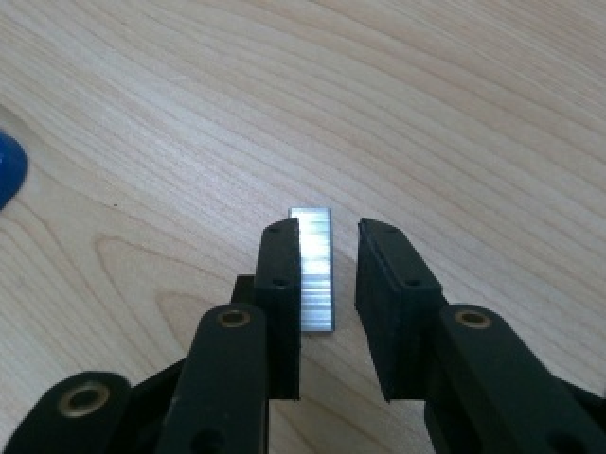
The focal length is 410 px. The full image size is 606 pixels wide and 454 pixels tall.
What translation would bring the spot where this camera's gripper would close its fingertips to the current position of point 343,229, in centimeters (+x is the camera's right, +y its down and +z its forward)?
(0.6, -0.8, 1.4)

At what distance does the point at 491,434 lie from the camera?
5.1cm

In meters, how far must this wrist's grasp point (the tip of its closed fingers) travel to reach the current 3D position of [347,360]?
0.030

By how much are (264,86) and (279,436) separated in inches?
4.37

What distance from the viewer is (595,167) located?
0.430 ft

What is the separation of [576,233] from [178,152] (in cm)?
12.8

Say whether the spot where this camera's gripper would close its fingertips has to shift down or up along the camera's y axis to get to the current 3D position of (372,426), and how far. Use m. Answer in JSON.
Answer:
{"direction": "down", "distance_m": 0.046}

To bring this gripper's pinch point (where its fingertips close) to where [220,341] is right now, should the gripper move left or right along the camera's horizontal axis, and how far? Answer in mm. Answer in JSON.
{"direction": "left", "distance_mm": 19}

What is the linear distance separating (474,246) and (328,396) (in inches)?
2.42

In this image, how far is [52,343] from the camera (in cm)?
11.9

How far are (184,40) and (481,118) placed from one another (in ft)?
0.356

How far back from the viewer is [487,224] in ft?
0.415

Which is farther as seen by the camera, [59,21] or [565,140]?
[59,21]

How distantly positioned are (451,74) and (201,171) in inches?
3.60

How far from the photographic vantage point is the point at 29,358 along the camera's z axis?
0.388 feet

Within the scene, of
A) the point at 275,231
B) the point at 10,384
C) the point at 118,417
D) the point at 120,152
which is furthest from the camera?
the point at 120,152

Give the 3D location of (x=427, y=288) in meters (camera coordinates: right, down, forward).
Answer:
(0.022, 0.011, 0.074)

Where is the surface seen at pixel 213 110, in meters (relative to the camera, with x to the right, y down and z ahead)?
(-0.031, -0.040, 0.141)

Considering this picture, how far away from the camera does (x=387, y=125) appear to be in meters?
0.137

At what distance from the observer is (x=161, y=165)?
0.444ft

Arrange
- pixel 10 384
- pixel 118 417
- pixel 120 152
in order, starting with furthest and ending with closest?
pixel 120 152
pixel 10 384
pixel 118 417

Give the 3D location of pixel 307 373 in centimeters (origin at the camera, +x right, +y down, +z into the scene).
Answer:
(0.1, 4.1, 11.5)

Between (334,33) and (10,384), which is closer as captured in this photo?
(10,384)

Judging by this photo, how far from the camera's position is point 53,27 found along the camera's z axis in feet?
0.504

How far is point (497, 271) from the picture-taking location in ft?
0.401

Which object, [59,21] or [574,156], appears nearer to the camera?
[574,156]
